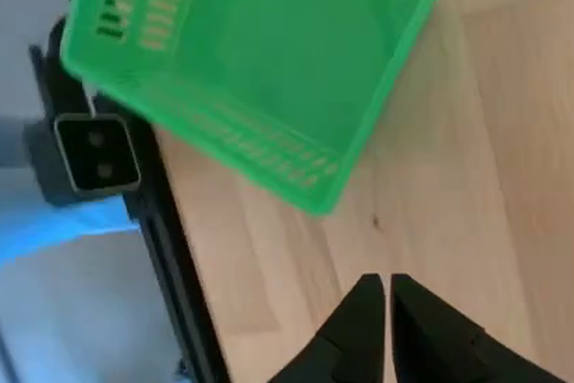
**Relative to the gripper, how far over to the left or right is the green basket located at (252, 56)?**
Left 63 mm.

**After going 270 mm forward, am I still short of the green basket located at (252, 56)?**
No.

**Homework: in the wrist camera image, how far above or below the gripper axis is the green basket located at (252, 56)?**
Up 52 mm.

